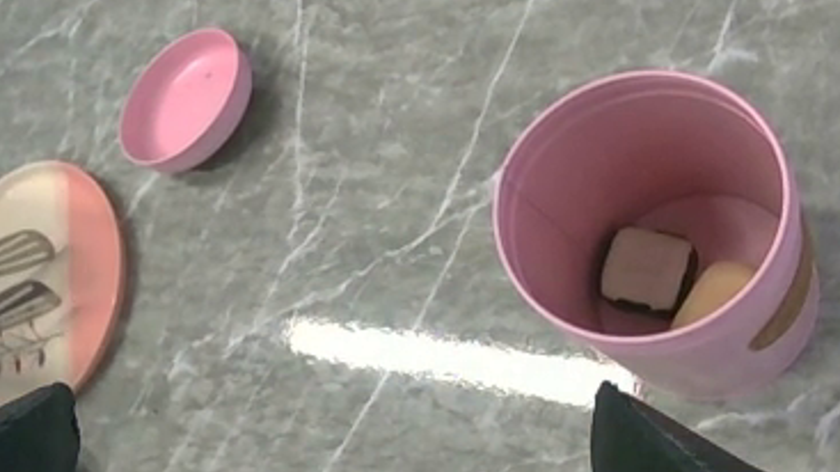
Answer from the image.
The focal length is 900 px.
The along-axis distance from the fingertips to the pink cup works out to 230mm.
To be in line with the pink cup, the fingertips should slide 144mm right.
